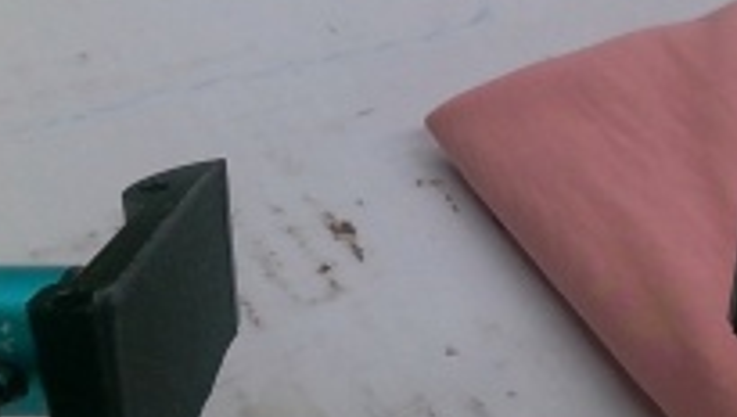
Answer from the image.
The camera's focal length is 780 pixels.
Q1. Would you say the spot at [260, 264] is behind the spot at [411, 44], depth-wise, from the camera's view?
A. No B. Yes
A1. A

Q2. Would you say the cloth located at [735, 113] is behind the spot at [577, 400], depth-wise, from the camera's view?
A. Yes B. No
A2. A

Q3. Would you say the spot at [469, 84] is behind the spot at [34, 141], depth-wise, from the camera's view?
A. Yes B. No
A3. A

Q4. Please report the distance between the lens and the spot at [242, 167].
A. 30 cm B. 21 cm
A4. B

